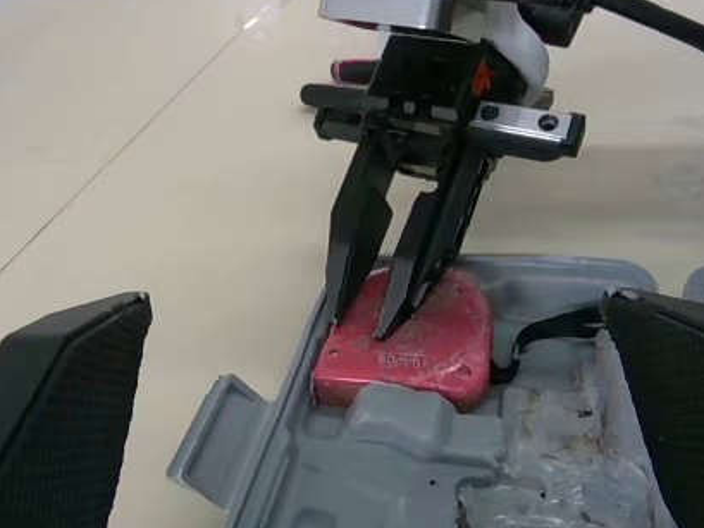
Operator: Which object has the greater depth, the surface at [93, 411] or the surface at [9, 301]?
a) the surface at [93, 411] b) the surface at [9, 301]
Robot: b) the surface at [9, 301]
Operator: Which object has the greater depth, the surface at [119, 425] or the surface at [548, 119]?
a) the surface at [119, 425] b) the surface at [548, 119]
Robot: b) the surface at [548, 119]
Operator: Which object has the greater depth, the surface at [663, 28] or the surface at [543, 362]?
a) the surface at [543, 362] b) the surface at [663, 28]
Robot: a) the surface at [543, 362]
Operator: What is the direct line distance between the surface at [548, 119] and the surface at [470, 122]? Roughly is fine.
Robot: 1 inch
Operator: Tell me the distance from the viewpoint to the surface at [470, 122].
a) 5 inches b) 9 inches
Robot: b) 9 inches
